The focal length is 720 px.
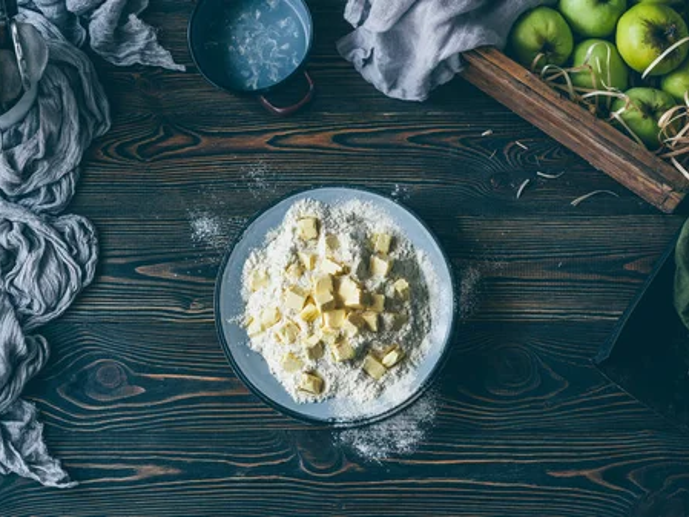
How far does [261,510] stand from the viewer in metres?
1.30

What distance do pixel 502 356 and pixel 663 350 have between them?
10.9 inches

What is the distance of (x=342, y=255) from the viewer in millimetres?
1226

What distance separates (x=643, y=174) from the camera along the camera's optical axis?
118 centimetres

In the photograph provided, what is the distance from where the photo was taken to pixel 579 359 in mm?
1305

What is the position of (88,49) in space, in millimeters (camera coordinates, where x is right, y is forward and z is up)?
(-498, 1402, 405)

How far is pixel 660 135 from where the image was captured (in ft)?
3.90

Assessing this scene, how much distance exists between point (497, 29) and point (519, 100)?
0.13 meters

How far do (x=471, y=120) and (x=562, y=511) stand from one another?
74 cm

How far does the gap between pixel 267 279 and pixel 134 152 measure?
385 mm

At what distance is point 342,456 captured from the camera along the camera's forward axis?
1.30m

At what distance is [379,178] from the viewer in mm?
1368

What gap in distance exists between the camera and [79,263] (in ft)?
4.42

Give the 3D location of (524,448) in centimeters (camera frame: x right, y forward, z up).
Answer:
(32, 129, -34)

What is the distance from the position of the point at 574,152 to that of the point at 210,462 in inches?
34.8

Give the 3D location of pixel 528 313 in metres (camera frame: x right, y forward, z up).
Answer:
(0.34, 1.32, -0.10)

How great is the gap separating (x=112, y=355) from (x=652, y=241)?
1027 mm

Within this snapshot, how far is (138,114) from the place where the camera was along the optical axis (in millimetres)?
1396
